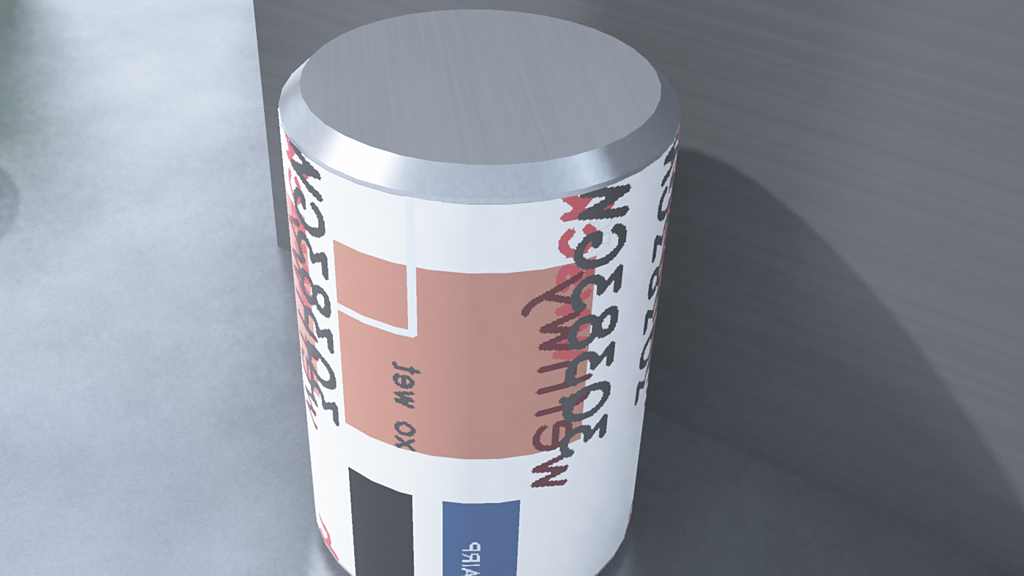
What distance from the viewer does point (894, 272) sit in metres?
0.246

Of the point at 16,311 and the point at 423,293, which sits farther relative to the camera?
the point at 16,311

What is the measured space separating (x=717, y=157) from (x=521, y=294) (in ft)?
0.263

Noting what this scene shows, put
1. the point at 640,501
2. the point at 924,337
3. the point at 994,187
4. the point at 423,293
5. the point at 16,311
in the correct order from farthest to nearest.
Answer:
the point at 16,311 → the point at 640,501 → the point at 924,337 → the point at 994,187 → the point at 423,293

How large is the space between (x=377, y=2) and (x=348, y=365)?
116 mm

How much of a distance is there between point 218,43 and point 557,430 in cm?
32.9

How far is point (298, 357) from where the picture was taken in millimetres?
321

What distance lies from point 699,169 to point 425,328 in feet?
0.293

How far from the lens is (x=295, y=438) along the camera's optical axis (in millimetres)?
294

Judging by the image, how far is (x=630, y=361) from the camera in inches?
8.86

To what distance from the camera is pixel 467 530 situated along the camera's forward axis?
0.229 meters

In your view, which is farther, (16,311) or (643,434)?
(16,311)

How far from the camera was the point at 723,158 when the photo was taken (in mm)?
257

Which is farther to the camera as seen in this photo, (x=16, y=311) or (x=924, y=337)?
(x=16, y=311)

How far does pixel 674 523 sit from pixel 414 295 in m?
0.108

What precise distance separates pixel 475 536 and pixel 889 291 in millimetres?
102

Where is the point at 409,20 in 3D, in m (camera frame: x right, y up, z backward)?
(-0.021, 0.054, -0.235)

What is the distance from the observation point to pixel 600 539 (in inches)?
9.78

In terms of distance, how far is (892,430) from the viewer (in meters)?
0.265

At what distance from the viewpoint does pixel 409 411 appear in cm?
21.4

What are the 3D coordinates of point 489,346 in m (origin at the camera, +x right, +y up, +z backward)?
(-0.004, -0.010, -0.203)

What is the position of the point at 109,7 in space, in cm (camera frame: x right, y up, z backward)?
(-17.9, 12.5, -52.0)

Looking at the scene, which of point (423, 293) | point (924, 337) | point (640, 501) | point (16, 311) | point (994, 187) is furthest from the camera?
point (16, 311)
